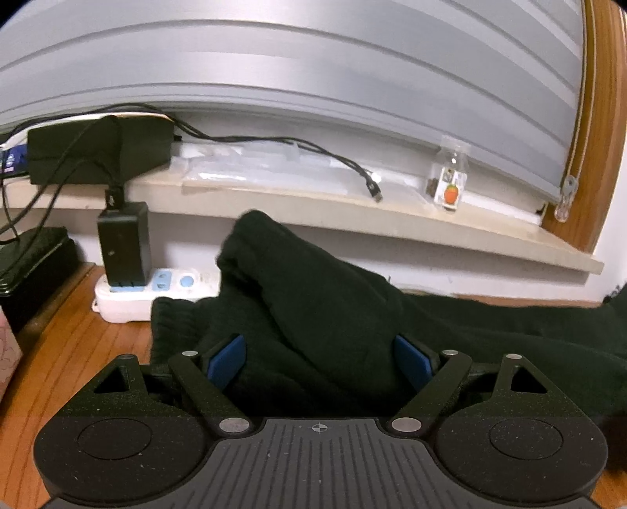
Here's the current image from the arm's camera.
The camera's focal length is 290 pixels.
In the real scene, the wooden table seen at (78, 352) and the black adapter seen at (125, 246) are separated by 10cm, point to point.
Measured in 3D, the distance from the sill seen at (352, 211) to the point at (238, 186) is 10cm.
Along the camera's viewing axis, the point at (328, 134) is 32cm out.
